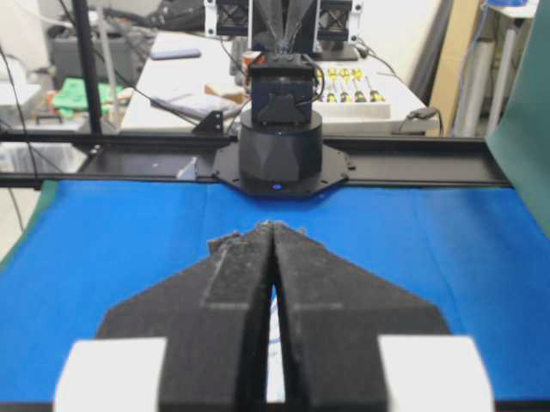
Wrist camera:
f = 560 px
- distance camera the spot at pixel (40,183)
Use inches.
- 32.4 in
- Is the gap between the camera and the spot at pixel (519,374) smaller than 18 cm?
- Yes
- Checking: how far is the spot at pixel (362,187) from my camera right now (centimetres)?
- 78.6 cm
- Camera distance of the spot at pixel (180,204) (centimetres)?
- 75.3 cm
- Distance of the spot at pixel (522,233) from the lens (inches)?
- 26.6 in
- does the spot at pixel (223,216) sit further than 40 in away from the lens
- No
